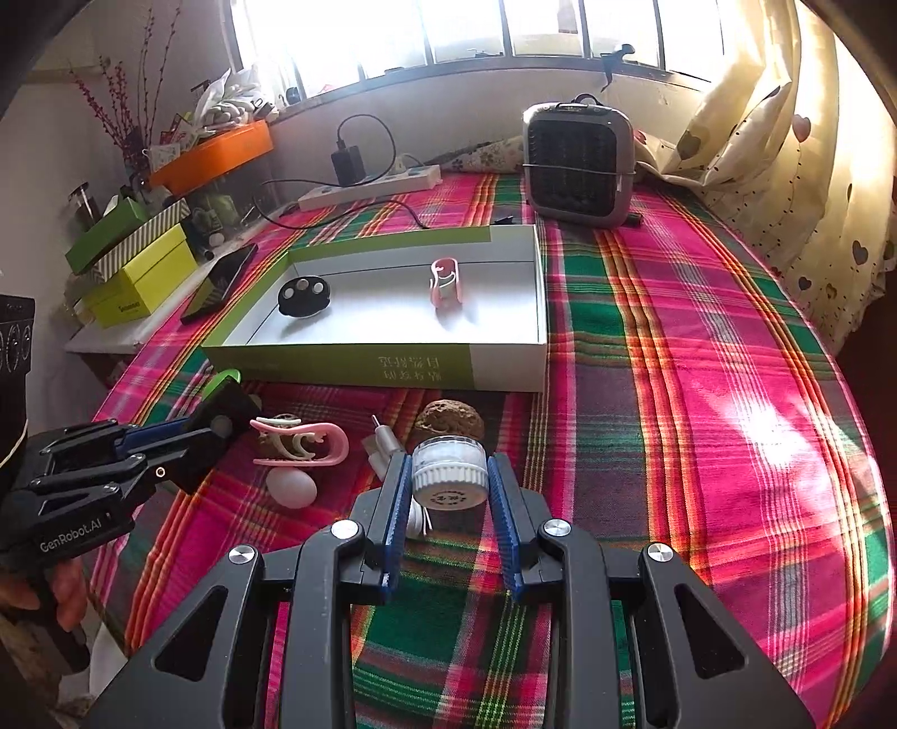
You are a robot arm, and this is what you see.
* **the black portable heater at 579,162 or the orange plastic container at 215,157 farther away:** the orange plastic container
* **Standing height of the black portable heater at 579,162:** 12.6 centimetres
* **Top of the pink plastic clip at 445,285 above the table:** 2.0 centimetres
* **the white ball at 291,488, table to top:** 2.5 centimetres
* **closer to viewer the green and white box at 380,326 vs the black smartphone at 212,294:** the green and white box
